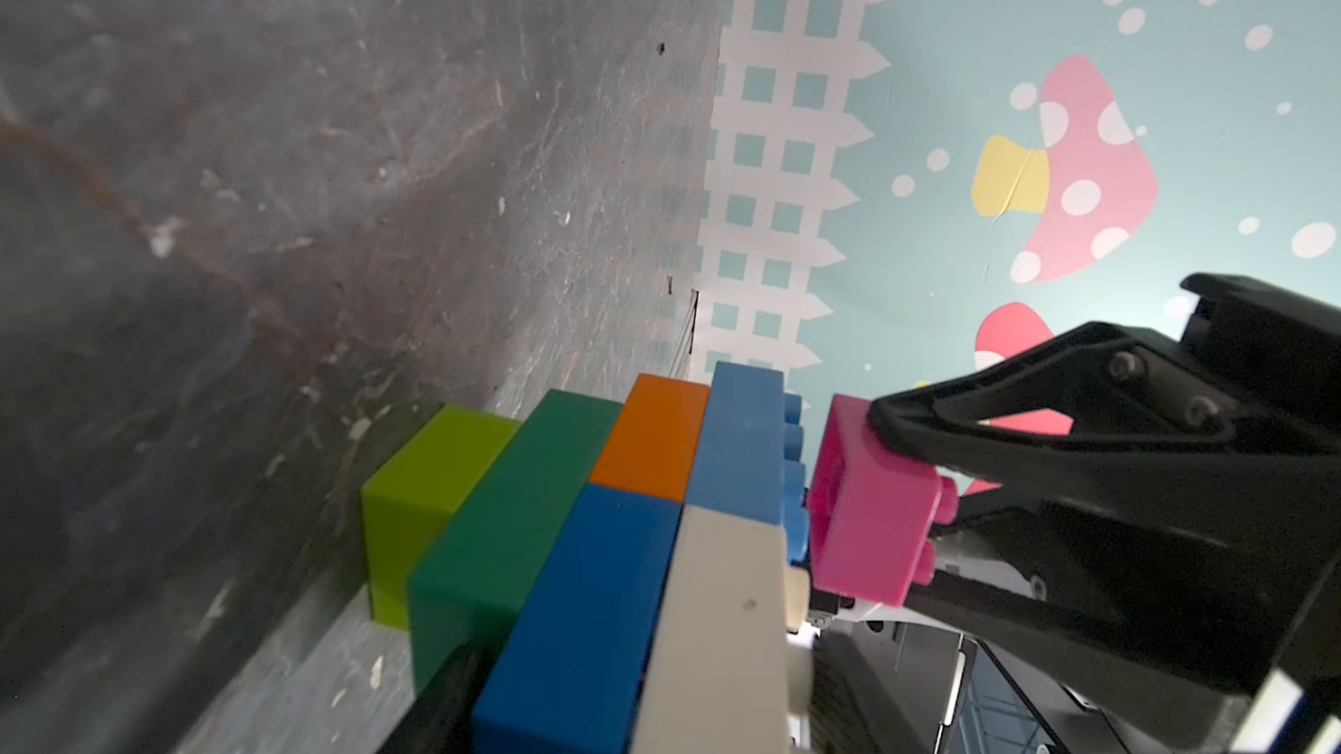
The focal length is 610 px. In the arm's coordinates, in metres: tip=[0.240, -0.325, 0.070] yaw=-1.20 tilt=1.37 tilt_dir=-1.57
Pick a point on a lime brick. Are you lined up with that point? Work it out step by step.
Lime brick: pixel (419, 489)
Spot straight below the gripper: (315, 598)
Gap right in the picture ≈ 0.020 m
Gap up in the picture ≈ 0.002 m
Picture right, in the arm's axes = (cos(yaw), sin(yaw)) = (cos(-1.20), sin(-1.20)) = (0.362, -0.932)
Picture up, in the arm's axes = (-sin(yaw), cos(yaw)) = (0.932, 0.362)
Move = gap right * picture right + gap up * picture up = 0.020 * (0.362, -0.932) + 0.002 * (0.932, 0.362) = (0.009, -0.018) m
Target = tip + move = (0.240, -0.325) + (0.009, -0.018) = (0.249, -0.343) m
Distance to move = sqrt(0.009^2 + (-0.018)^2) = 0.02012 m
Lined up (within 0.02 m)? 0.02012 >= 0.02, so no
